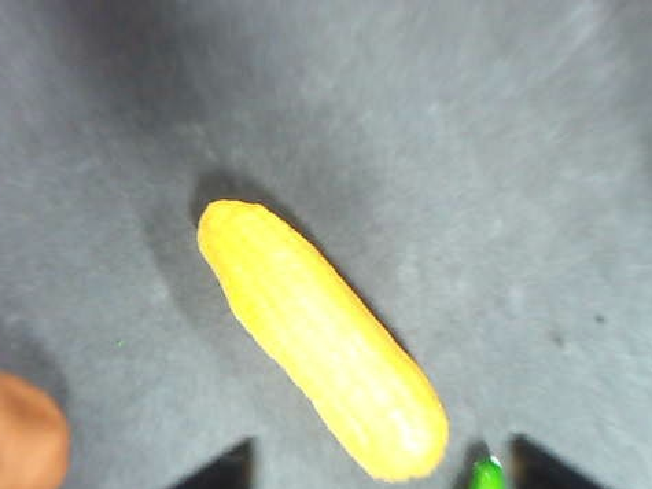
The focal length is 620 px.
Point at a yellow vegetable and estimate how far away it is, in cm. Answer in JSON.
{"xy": [371, 394], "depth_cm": 23.9}
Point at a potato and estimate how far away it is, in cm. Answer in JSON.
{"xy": [3, 431], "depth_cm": 20.3}
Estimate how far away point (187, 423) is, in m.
0.26
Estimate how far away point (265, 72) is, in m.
0.28
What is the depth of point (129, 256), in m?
0.26
